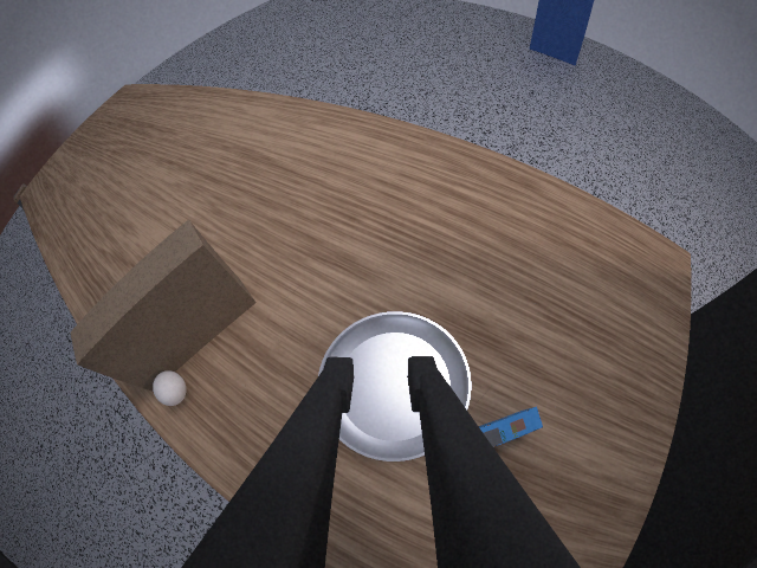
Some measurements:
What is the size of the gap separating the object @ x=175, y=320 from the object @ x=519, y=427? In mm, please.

285 mm

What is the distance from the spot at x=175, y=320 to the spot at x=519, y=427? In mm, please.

361 mm

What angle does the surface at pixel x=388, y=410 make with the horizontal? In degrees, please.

0 deg

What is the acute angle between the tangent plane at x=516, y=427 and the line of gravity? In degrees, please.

90 deg

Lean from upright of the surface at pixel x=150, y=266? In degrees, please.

90 deg

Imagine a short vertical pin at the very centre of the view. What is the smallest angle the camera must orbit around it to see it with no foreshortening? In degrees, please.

63 deg

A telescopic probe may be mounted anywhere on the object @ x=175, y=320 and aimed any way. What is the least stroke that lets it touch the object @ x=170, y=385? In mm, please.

5 mm

